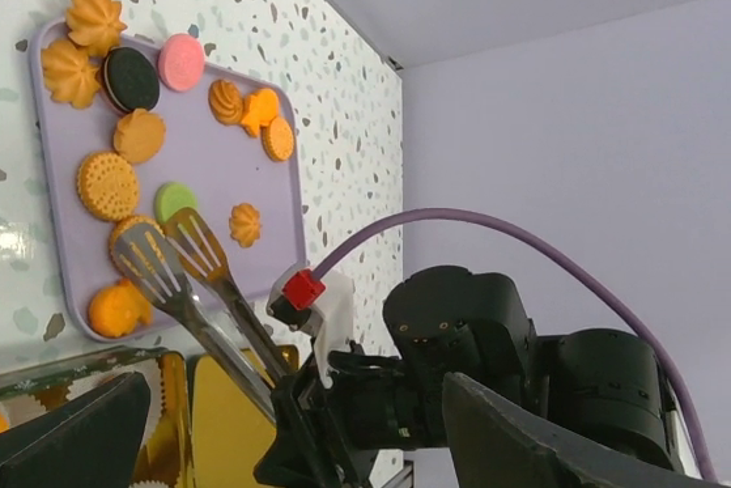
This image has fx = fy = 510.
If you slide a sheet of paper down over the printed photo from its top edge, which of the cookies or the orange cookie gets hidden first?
the cookies
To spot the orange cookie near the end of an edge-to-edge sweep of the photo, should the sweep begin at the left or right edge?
right
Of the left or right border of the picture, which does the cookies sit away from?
right
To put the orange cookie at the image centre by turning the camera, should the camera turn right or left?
left
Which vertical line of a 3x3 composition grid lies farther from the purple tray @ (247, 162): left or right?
right
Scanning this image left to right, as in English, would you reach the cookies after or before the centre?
before
